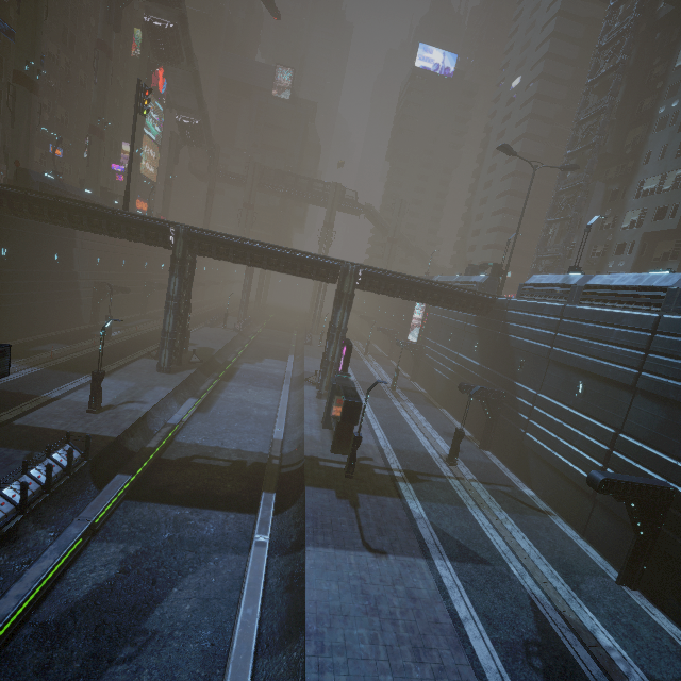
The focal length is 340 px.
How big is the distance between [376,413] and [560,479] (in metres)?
13.9

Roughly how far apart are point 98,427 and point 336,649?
1619cm

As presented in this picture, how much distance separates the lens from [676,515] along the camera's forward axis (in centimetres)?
1391

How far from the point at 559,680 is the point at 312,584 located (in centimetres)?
793

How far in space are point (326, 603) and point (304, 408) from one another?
55.1 ft

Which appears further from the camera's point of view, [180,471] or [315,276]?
[315,276]

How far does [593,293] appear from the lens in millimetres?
20703

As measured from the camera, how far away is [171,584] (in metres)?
11.8

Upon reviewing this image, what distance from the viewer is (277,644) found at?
34.1 ft

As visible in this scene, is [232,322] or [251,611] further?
[232,322]

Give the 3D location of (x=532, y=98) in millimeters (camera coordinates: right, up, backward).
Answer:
(31729, 39990, -56250)

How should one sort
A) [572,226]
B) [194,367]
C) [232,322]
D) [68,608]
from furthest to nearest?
[232,322] → [572,226] → [194,367] → [68,608]

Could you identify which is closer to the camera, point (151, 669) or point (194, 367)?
point (151, 669)

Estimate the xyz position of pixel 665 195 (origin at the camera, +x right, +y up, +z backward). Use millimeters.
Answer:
(29864, 13343, -31281)

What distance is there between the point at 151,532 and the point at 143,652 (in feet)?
15.5

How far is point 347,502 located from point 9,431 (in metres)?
16.7

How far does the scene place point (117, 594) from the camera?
11.1 meters

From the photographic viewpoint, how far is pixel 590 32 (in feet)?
177

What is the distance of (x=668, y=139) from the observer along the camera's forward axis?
31953mm

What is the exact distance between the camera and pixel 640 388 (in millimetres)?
16281

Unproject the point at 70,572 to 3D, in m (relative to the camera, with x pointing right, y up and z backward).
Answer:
(-9.09, -7.84, -11.48)

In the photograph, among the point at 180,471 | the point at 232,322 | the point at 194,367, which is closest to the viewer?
the point at 180,471

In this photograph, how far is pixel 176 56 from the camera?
4547cm
